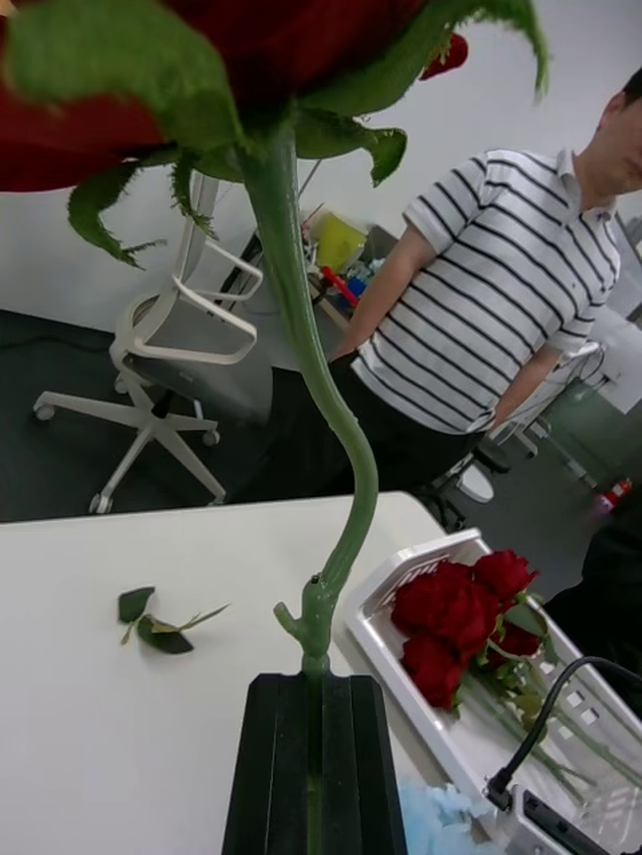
the striped shirt at pixel 515,257 is the destination; in depth from the camera, the red flower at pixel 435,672 goes farther
Camera depth of the red bloom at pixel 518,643 relative to the striped shirt at pixel 515,257: closer.
Considering only the image's vertical axis, the way the red bloom lies from the striped shirt at pixel 515,257 is down.
Vertical direction in the photo, the red flower to the striped shirt at pixel 515,257: up.
